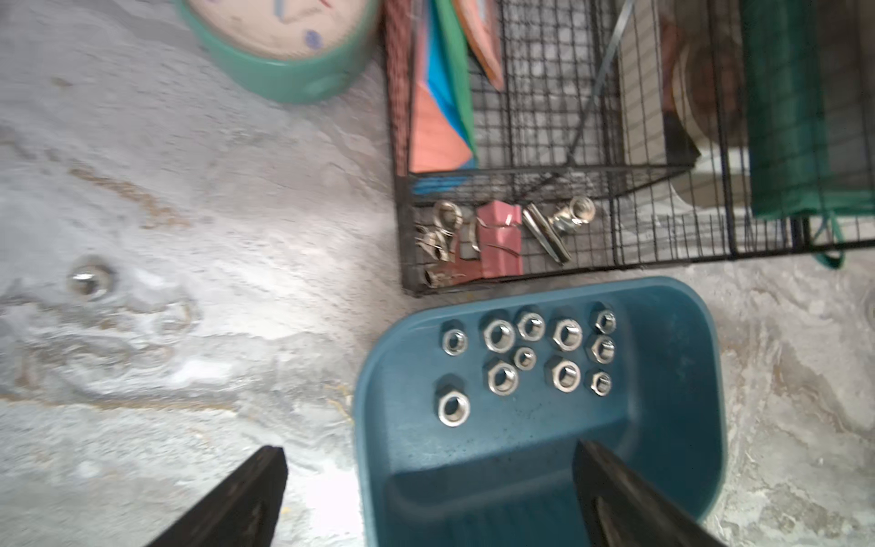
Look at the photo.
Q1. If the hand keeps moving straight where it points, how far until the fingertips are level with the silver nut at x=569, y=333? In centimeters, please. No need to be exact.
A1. 14 cm

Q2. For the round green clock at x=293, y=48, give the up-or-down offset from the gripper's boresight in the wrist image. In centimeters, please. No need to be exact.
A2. 12 cm up

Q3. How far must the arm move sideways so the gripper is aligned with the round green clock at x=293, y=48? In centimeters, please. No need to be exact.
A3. 8 cm left

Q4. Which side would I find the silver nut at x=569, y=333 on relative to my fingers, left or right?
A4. right

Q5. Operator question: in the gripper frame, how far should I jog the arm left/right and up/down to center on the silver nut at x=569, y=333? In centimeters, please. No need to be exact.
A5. 11 cm right and 6 cm down

